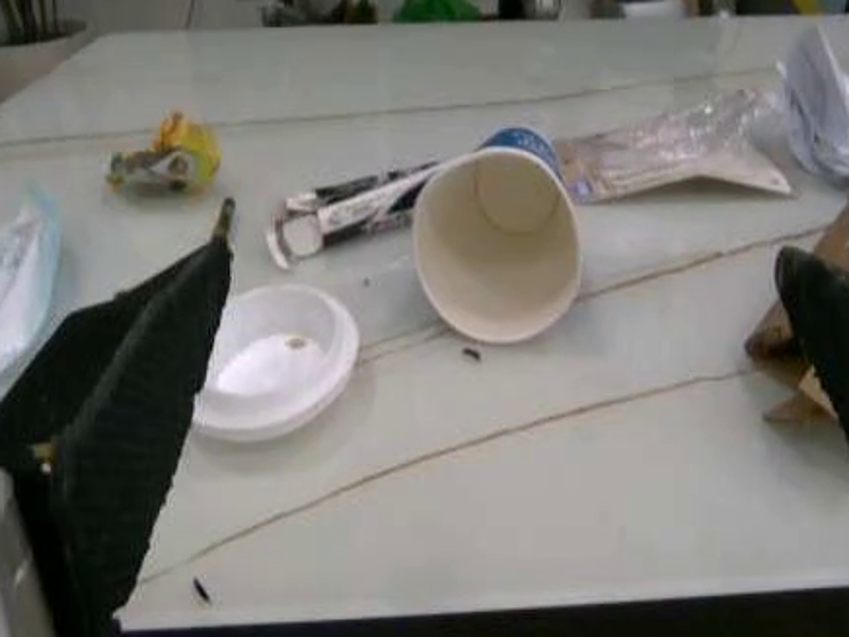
**Is the paper cup @ <499, 263>'s width under 11 centimetres? Return a boolean.**
True

